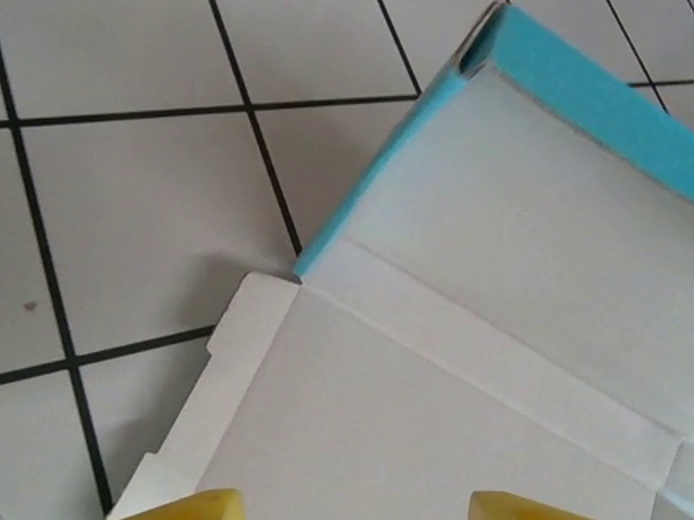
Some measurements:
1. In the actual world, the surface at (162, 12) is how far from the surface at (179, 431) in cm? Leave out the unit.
19.4
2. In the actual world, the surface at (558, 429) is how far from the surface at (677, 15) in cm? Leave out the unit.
37.4
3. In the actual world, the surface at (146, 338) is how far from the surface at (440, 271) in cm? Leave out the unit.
12.1
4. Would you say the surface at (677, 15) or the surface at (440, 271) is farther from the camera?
surface at (677, 15)
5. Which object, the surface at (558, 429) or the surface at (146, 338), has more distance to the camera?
surface at (558, 429)
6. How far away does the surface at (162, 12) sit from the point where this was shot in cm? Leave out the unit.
30.0
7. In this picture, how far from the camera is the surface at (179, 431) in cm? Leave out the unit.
22.7
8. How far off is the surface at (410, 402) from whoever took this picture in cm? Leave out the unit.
26.9
